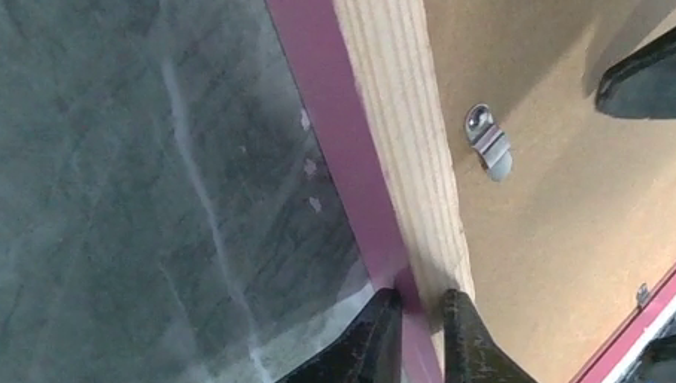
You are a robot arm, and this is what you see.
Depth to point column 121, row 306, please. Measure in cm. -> 11.5 cm
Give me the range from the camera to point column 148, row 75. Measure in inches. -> 3.9 in
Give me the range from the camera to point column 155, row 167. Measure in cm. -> 10.7 cm
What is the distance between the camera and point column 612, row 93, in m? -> 0.151 m
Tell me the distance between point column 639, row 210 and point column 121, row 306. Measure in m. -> 0.189 m
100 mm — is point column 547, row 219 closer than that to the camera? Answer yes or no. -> no
